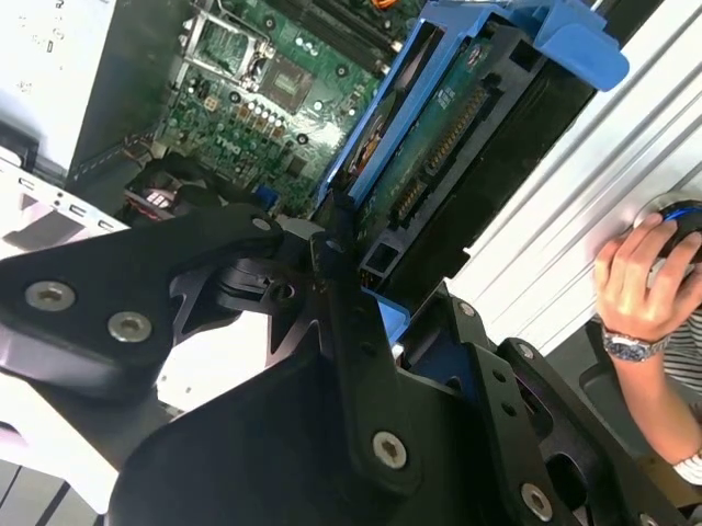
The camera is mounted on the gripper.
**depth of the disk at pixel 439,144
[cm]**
11.4 centimeters or so.

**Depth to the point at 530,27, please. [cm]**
About 10.4 centimeters from the camera.

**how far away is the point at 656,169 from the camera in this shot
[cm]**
44.0 centimeters or so.

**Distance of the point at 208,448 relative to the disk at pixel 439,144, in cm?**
Roughly 8.9 centimeters in a straight line.

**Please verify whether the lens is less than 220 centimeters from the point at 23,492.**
yep

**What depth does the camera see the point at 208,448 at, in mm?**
About 62 millimeters.

